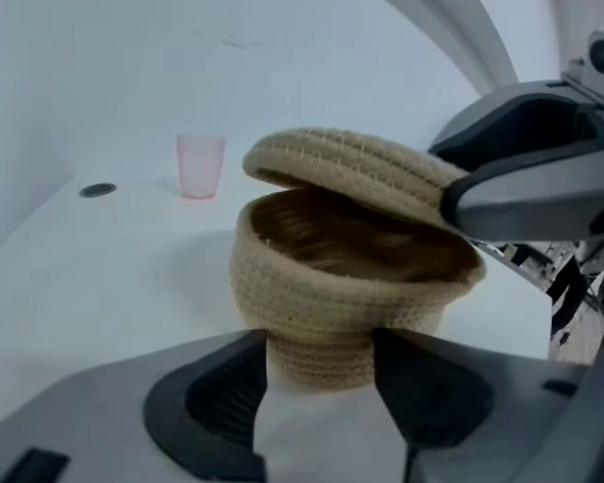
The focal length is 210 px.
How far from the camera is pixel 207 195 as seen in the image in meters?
0.33

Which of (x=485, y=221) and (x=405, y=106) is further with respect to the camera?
(x=405, y=106)

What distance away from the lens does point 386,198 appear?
0.209 feet

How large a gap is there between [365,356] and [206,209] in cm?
28.6

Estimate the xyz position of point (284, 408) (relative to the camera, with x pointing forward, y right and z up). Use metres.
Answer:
(0.108, -0.012, -0.101)

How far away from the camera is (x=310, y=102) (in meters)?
0.44

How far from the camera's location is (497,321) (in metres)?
0.18

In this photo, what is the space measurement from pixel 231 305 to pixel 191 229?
0.13m

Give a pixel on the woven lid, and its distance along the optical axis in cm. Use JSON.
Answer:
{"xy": [350, 166], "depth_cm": 6.5}

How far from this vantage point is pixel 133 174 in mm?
361

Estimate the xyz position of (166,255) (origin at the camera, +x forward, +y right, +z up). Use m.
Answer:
(0.200, -0.142, -0.017)

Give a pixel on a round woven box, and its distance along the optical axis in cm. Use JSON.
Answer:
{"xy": [345, 286], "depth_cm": 10.0}

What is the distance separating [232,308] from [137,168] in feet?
1.32

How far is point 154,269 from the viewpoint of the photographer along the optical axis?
0.18 metres

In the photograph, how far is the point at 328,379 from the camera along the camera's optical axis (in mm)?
109

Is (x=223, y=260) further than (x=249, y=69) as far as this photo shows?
No

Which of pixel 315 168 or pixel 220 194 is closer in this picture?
pixel 315 168

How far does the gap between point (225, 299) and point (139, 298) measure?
0.07 m

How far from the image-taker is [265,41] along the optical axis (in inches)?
12.54
